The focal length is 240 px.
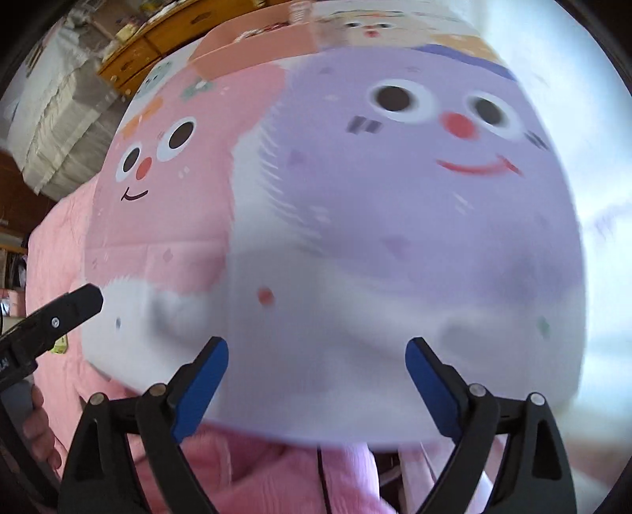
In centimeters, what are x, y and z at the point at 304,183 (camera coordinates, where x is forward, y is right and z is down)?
(18.5, -1.0, -7.1)

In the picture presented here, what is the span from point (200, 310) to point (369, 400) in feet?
0.52

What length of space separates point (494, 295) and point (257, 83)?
0.32 m

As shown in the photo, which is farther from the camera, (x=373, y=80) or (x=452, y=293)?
(x=373, y=80)

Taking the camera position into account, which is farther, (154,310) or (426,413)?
(154,310)

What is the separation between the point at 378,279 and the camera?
0.541 ft

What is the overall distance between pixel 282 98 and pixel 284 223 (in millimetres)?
146

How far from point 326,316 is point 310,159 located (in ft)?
0.42

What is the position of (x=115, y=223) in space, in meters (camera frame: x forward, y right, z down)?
(0.242, -0.278, -0.066)

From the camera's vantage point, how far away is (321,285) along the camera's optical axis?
0.568 feet

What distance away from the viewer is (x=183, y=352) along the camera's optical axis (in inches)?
7.59

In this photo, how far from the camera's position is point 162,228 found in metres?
0.21

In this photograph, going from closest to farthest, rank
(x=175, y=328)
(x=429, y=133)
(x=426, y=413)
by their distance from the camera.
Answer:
(x=426, y=413) → (x=429, y=133) → (x=175, y=328)

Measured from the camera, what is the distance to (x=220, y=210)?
0.654ft

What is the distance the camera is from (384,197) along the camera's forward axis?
170 mm

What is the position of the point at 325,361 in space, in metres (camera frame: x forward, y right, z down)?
(0.166, 0.006, 0.065)

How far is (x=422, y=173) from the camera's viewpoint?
166 millimetres

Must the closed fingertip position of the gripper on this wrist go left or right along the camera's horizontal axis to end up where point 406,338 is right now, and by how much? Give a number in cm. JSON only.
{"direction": "right", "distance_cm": 6.1}

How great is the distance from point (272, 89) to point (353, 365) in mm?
284

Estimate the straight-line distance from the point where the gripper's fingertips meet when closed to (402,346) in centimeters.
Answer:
6.6

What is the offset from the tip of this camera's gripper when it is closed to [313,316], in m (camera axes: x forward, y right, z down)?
(0.043, -0.004, -0.005)

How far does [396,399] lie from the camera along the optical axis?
152mm

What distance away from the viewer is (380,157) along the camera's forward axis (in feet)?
0.57

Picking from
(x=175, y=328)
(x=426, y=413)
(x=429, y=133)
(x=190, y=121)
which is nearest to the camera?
(x=426, y=413)

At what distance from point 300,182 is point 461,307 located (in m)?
0.16

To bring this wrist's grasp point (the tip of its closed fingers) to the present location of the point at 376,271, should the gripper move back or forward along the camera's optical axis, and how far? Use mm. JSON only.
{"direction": "forward", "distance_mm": 37}

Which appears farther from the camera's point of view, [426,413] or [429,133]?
[429,133]
